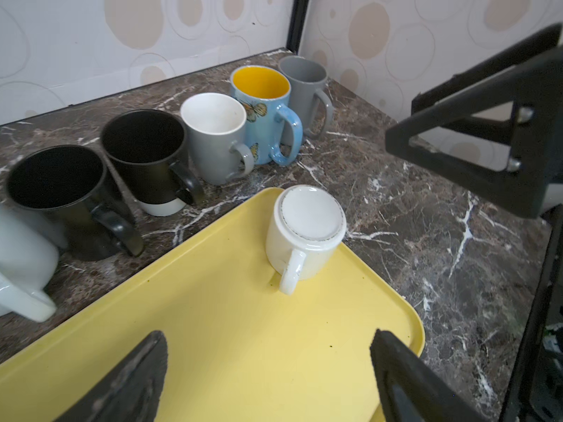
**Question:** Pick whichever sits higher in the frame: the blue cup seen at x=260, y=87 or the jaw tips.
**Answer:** The blue cup seen at x=260, y=87

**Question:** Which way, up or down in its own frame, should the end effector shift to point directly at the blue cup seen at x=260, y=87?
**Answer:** Up

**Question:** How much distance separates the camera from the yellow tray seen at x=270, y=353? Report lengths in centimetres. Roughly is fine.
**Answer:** Roughly 25 cm

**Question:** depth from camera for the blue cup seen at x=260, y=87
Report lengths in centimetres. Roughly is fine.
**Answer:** Roughly 37 cm

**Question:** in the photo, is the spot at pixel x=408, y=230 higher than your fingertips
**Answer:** Yes

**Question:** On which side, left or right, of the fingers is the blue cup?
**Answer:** Left

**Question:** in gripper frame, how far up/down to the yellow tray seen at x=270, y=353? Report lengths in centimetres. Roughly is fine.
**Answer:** Down by 15 cm

